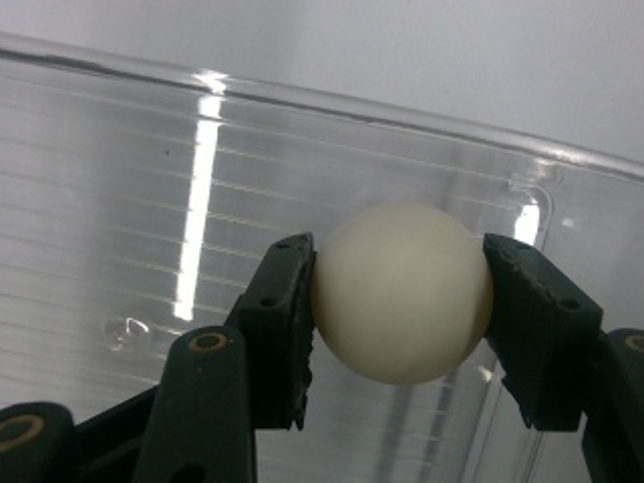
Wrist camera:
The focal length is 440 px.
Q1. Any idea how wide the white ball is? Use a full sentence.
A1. The breadth of the white ball is about 36 millimetres.

